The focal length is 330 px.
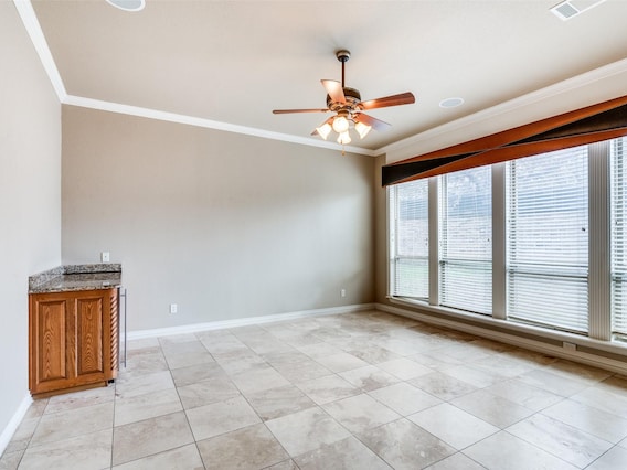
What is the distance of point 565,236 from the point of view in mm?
3653

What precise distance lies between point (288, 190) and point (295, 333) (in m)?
2.28

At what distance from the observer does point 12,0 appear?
89.9 inches

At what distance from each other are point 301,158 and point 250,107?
154 cm

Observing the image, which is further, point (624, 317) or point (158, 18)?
point (624, 317)

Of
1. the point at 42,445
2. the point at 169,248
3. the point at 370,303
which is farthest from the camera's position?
the point at 370,303

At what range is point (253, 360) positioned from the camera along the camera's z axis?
3661 mm

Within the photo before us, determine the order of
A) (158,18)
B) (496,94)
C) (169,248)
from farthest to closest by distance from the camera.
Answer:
(169,248)
(496,94)
(158,18)

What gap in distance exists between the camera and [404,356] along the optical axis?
3.75 m

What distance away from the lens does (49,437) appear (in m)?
2.25

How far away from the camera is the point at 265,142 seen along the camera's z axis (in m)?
5.27

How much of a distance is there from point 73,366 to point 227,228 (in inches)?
99.5

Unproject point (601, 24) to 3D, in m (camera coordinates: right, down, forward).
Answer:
(2.24, -1.64, 2.57)

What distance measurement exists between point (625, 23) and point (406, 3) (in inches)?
69.6

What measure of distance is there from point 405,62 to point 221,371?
352cm

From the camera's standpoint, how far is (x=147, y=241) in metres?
4.39

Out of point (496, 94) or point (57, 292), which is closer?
point (57, 292)

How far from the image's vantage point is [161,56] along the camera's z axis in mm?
3082

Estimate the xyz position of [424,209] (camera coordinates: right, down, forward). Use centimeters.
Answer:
(180, -42, 537)

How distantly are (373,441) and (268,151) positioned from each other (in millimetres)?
4256

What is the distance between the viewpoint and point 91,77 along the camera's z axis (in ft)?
11.5

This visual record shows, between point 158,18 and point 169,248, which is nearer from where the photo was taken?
point 158,18

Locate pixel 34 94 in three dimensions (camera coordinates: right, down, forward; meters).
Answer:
(-2.38, -1.20, 2.86)
